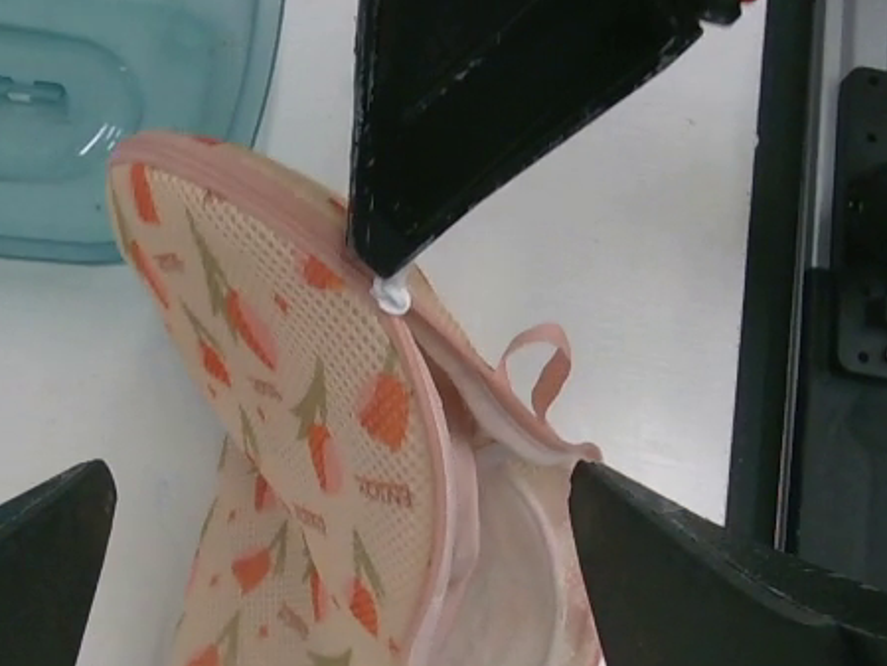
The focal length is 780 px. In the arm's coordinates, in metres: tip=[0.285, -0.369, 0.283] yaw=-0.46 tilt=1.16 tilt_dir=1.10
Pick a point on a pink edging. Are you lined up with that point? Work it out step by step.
Pink edging: pixel (186, 157)
Going straight down, the gripper lands at: (331, 531)
Gap right in the image ~ -0.045 m
Gap up in the image ~ 0.104 m
Image right, in the arm's axes = (cos(yaw), sin(yaw)) = (cos(-0.46), sin(-0.46)) = (0.896, -0.444)
Image up, in the arm's axes = (-sin(yaw), cos(yaw)) = (0.444, 0.896)
Move = gap right * image right + gap up * image up = -0.045 * (0.896, -0.444) + 0.104 * (0.444, 0.896) = (0.006, 0.113) m
New position = tip + move = (0.285, -0.369) + (0.006, 0.113) = (0.291, -0.256) m
Length of the move = sqrt(0.006**2 + 0.113**2) = 0.113 m
Lined up (within 0.02 m)? 0.113 >= 0.02, so no
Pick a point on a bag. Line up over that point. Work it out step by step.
Bag: pixel (388, 595)
Going straight down, the gripper lands at: (331, 531)
Gap right in the image ~ 0.016 m
Gap up in the image ~ -0.020 m
Image right, in the arm's axes = (cos(yaw), sin(yaw)) = (cos(-0.46), sin(-0.46)) = (0.896, -0.444)
Image up, in the arm's axes = (-sin(yaw), cos(yaw)) = (0.444, 0.896)
Move = gap right * image right + gap up * image up = 0.016 * (0.896, -0.444) + (-0.020) * (0.444, 0.896) = (0.005, -0.025) m
New position = tip + move = (0.285, -0.369) + (0.005, -0.025) = (0.290, -0.394) m
Length of the move = sqrt(0.005**2 + (-0.025)**2) = 0.025 m
Already lined up (within 0.02 m)? 0.025 >= 0.02, so no
